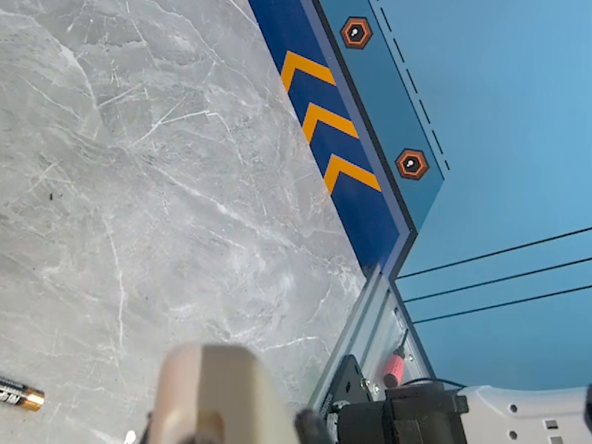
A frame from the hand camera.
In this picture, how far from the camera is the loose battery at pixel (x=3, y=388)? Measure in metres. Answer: Roughly 0.261 m
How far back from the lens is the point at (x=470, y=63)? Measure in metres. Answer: Roughly 0.691 m
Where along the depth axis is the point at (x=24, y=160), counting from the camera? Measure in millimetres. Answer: Roughly 311 mm
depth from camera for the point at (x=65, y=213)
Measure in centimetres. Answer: Roughly 33.0 cm
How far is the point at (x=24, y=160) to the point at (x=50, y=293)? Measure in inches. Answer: Roughly 3.3 in
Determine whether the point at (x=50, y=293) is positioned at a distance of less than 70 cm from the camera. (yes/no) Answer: Yes
